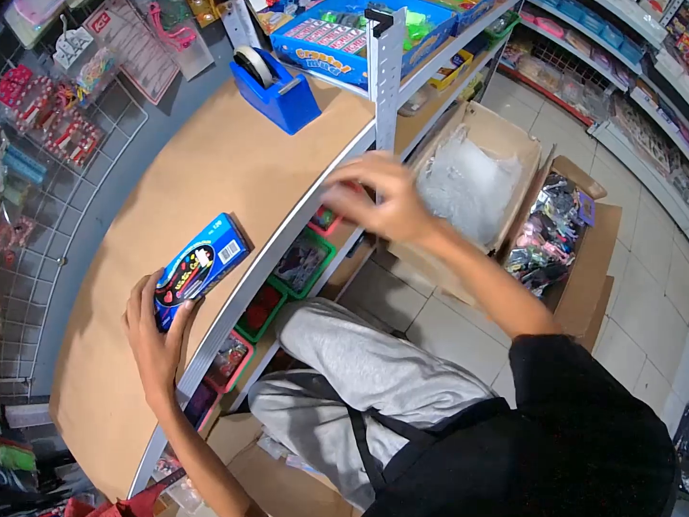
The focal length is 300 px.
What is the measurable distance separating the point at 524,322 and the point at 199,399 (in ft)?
2.065

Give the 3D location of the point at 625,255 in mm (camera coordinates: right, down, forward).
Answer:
(1397, -35, 967)

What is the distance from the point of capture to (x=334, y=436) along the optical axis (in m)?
0.483

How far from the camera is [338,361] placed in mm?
480

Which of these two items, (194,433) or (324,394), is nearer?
(194,433)

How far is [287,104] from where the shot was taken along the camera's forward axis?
33.9cm

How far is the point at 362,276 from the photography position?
110.3 centimetres

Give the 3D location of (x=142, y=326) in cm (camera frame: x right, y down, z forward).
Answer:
(-25.1, 7.9, 29.3)

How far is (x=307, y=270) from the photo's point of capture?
1.989ft

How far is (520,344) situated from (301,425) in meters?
0.446

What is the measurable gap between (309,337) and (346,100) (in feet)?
1.309

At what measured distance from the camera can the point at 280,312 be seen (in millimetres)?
575

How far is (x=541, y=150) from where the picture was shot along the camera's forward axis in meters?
0.561

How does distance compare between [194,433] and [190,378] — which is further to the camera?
[190,378]

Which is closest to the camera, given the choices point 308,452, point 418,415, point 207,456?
point 207,456

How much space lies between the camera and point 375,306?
3.558 feet

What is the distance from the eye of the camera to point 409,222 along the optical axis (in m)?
0.307

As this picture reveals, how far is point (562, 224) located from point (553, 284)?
16.2 centimetres

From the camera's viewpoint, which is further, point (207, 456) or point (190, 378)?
point (190, 378)

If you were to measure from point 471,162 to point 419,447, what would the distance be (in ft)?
2.151

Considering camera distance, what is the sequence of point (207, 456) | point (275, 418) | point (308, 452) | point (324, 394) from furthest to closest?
1. point (324, 394)
2. point (275, 418)
3. point (308, 452)
4. point (207, 456)

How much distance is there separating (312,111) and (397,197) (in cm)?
19.7

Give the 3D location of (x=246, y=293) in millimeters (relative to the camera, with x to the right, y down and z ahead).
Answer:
(-129, 45, 371)
